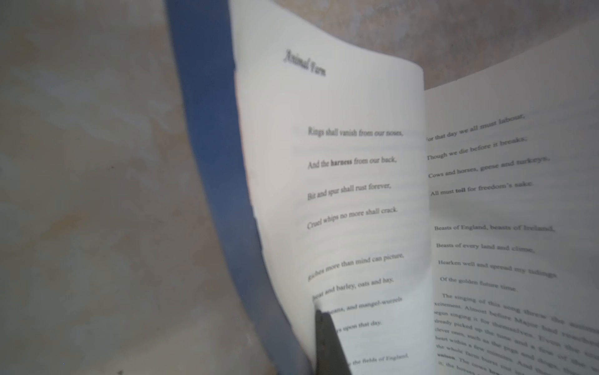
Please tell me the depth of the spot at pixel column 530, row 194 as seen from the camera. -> 0.116 m.
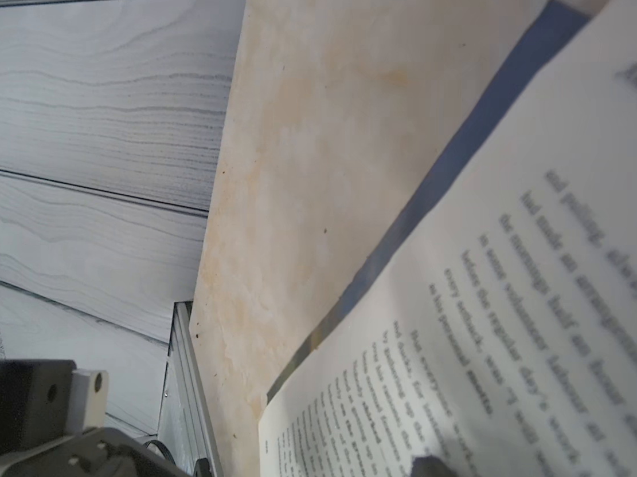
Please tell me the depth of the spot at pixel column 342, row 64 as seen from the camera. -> 0.185 m.
